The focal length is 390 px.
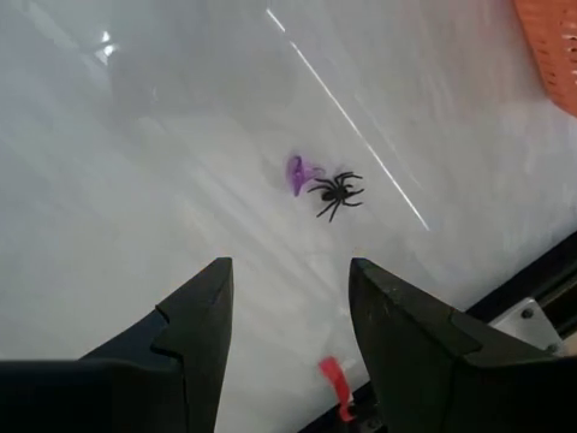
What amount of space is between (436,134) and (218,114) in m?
0.131

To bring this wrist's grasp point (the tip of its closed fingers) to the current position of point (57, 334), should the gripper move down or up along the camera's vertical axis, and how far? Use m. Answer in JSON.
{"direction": "down", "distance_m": 0.059}

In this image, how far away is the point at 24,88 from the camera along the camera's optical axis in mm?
182

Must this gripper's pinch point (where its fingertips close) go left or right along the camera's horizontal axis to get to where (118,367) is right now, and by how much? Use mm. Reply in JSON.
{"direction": "left", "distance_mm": 19}

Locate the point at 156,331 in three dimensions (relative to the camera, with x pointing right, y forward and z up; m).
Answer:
(-0.022, 0.065, -0.019)

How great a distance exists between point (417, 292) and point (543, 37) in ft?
0.635

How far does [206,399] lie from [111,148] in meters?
0.168

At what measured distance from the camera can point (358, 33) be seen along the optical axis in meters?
0.207

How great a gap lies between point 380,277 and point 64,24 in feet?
0.594

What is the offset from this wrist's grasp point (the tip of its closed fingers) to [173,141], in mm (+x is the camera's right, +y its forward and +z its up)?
(-65, 100, 59)

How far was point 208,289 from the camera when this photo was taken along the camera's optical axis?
0.084 meters

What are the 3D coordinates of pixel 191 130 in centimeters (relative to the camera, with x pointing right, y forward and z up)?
(-5.2, 20.9, 4.6)

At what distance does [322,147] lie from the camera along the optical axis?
0.230 metres

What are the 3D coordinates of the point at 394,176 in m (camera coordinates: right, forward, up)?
(0.065, 0.249, 0.025)

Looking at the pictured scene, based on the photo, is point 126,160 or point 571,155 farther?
point 571,155

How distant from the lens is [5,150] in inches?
7.55

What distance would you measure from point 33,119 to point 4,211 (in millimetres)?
56

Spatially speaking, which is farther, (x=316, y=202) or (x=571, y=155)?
(x=571, y=155)

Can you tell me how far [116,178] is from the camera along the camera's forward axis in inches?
8.30

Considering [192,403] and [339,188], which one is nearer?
[192,403]

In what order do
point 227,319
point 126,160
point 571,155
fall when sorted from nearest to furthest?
point 227,319
point 126,160
point 571,155

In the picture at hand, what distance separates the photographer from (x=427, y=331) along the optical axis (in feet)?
0.232

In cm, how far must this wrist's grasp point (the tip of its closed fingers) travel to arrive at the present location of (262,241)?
14.1

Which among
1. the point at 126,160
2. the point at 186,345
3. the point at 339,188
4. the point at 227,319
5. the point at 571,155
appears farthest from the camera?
the point at 571,155

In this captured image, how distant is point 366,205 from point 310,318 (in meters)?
0.092

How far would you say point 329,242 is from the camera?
0.854 feet

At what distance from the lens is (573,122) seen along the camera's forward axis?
0.260 meters
